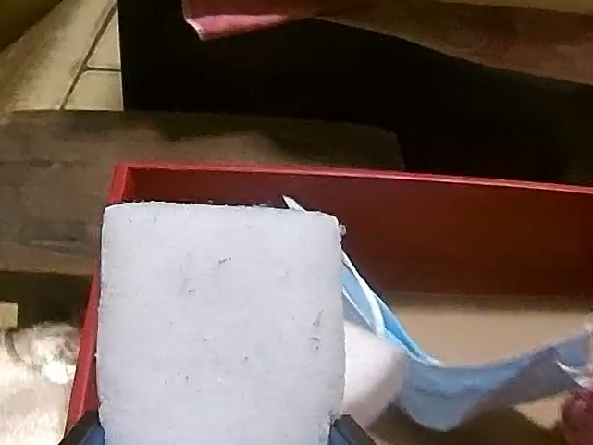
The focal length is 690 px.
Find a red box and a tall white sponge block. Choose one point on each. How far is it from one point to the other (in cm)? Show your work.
Red box: at (427, 234), depth ≈ 32.4 cm
Tall white sponge block: at (222, 304), depth ≈ 14.9 cm
Offset in the image plane ≈ 10.2 cm
Depth offset = 32.4 − 14.9 = 17.5 cm
Straight-line distance = √(offset in the image plane² + depth offset²) = √(10.2² + 17.5²) = 20.3 cm
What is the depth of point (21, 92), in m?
0.904
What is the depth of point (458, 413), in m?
0.270
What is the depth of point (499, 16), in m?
0.385
